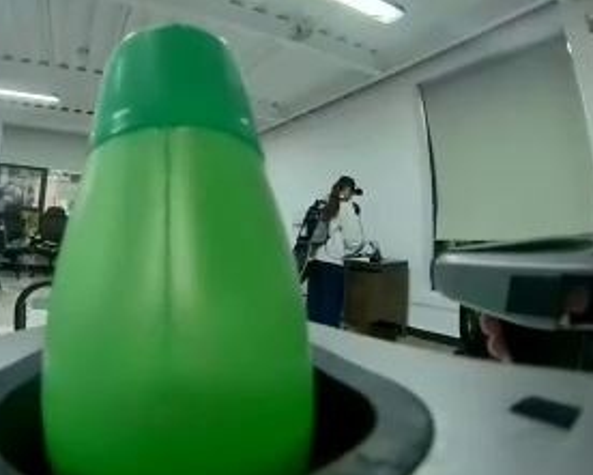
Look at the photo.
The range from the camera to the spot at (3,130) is 3.21 metres.
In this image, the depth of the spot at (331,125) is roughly 4.42 metres.
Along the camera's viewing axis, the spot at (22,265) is 3.80 metres out.
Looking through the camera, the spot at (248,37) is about 2.82 metres away.
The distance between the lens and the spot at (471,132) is 3.23 metres.
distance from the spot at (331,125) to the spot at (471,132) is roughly 1.83 metres
